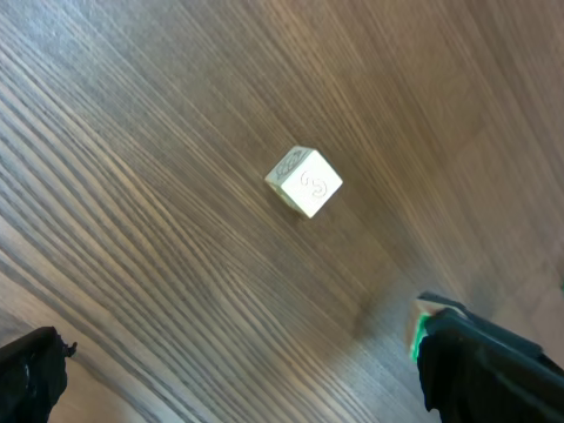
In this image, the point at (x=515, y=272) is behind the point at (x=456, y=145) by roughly 6.5 centimetres.
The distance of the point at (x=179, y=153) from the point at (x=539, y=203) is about 32.1 centimetres.
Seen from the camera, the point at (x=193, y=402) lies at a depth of 26.9 centimetres.
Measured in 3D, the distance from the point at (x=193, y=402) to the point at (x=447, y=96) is 28.8 centimetres.
